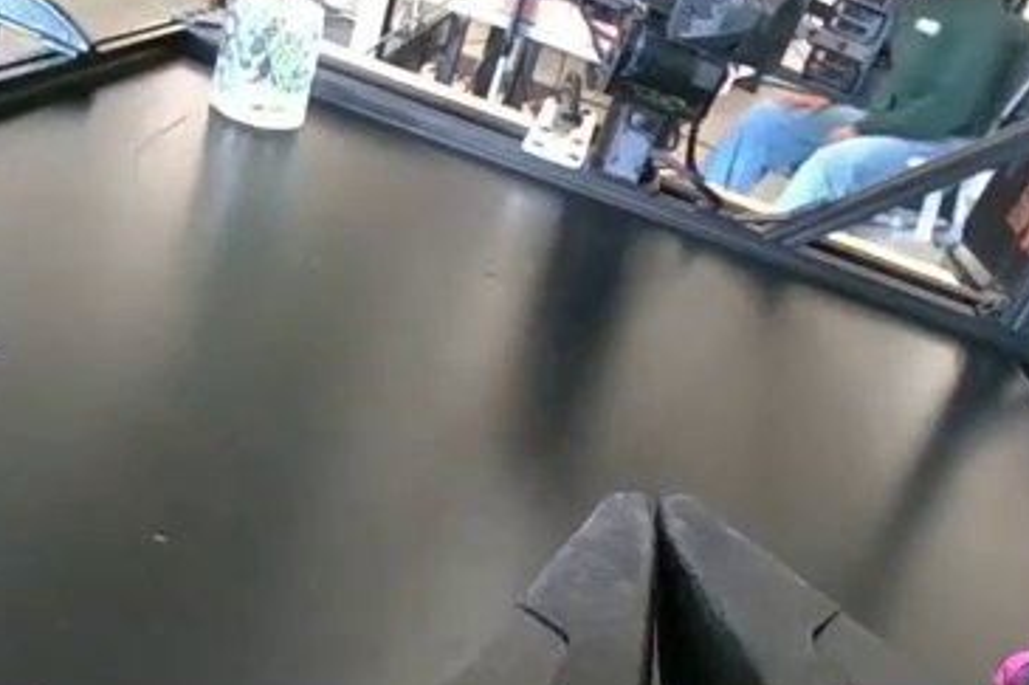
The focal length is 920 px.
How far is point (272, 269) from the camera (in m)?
0.47
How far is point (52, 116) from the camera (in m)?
0.54
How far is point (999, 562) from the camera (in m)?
0.46
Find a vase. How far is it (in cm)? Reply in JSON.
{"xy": [266, 66], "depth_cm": 62.7}
